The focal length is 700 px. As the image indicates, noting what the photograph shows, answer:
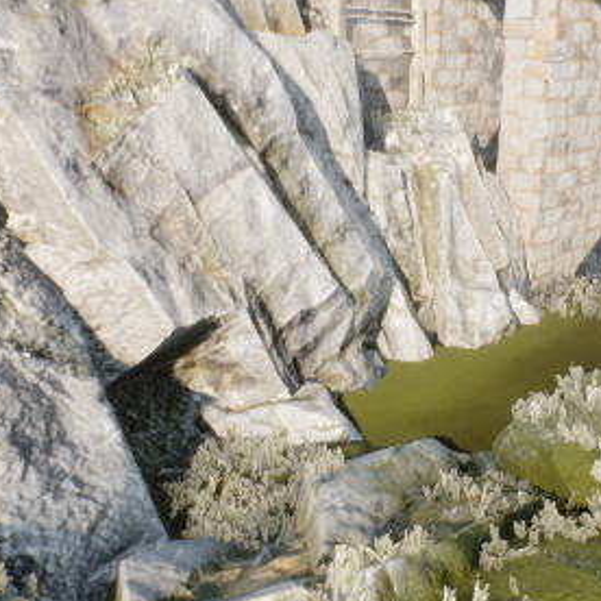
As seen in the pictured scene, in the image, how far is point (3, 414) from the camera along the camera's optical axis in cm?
824

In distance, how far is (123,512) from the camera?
27.6ft

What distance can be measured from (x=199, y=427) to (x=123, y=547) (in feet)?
7.32

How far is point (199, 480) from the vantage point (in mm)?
9373

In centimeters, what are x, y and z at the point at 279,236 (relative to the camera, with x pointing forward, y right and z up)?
(1049, -23, 97)

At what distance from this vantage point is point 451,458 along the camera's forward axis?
916 centimetres

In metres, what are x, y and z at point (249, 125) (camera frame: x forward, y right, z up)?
(10.79, -0.69, 2.67)

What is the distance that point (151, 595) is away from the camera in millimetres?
7313

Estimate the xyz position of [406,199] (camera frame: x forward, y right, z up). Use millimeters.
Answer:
(13437, 2121, 2000)

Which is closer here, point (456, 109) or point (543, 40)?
point (543, 40)

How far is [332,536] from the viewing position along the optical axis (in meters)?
7.17

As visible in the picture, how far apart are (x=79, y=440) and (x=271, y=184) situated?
14.5 ft

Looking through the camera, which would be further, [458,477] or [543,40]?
[543,40]

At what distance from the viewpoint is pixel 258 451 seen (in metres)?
9.86

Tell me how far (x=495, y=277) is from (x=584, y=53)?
5.04m

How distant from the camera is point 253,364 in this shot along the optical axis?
1038 centimetres

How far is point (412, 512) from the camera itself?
775 cm

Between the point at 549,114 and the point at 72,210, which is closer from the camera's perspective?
the point at 72,210

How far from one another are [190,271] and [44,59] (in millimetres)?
3202

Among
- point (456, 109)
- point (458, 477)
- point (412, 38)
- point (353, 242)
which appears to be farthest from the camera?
point (412, 38)

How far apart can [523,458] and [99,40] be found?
26.2 feet

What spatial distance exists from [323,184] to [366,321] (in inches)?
94.4

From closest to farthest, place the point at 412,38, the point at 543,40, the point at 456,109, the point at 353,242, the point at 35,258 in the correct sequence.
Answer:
the point at 35,258 → the point at 353,242 → the point at 543,40 → the point at 456,109 → the point at 412,38
